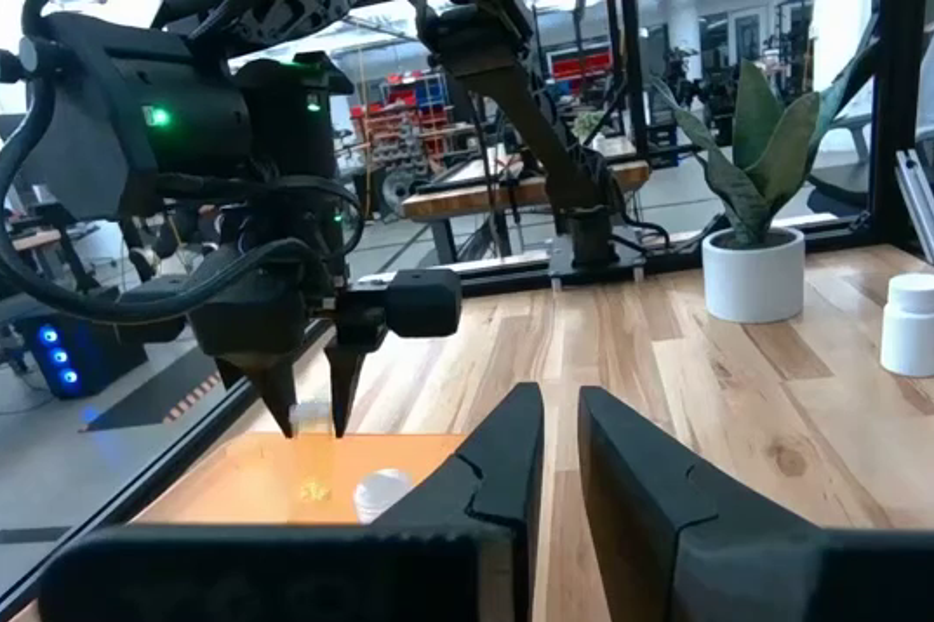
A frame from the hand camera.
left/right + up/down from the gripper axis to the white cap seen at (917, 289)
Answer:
right by 28.0 cm and down by 6.3 cm
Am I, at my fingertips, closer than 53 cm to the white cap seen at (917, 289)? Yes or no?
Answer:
yes
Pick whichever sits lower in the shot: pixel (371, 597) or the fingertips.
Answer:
pixel (371, 597)
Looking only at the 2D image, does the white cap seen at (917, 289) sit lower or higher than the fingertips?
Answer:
higher
